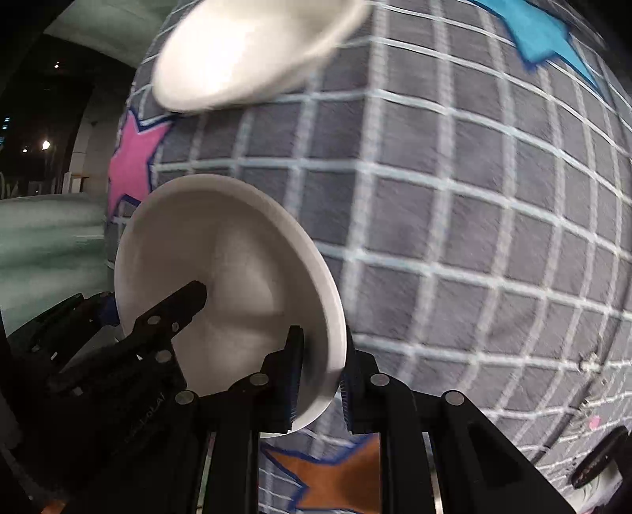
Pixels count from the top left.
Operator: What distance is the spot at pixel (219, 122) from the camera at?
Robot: Approx. 14.7 centimeters.
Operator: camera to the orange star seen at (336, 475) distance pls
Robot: Approx. 17.9 centimeters.
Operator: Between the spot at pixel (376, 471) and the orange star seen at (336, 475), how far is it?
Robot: Approx. 4.2 centimeters.
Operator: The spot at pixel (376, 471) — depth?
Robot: Approx. 16.7 centimeters.
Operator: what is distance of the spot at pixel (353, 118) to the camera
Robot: Approx. 12.5 centimeters.
